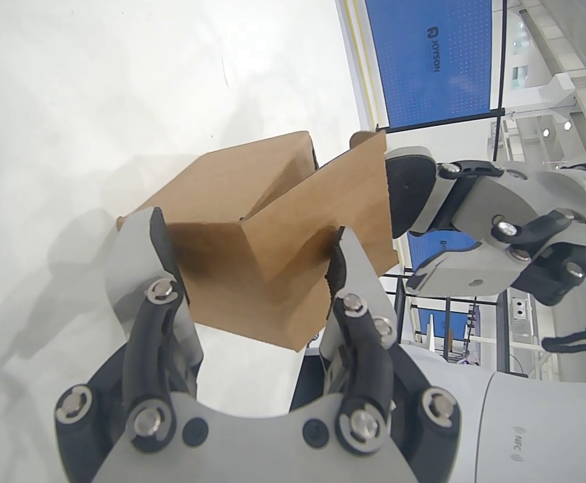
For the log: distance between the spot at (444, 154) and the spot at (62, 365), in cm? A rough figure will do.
The distance is about 398 cm.
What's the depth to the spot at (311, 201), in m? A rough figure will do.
Around 0.12 m.
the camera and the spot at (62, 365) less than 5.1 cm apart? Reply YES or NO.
NO
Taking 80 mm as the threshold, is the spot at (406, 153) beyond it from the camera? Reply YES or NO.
YES
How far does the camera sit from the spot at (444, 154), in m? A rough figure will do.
Roughly 3.45 m.
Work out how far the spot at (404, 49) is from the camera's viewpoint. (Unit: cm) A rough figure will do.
The spot at (404, 49) sits about 255 cm away.
